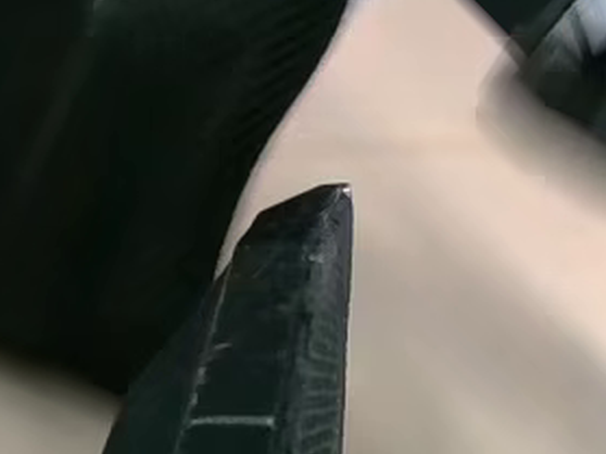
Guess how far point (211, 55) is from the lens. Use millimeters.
173
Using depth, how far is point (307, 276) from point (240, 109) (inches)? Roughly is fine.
4
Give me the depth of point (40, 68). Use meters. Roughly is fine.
0.18
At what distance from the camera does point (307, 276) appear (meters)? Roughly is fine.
0.08
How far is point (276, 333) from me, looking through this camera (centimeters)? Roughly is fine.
7
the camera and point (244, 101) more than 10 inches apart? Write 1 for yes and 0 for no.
0
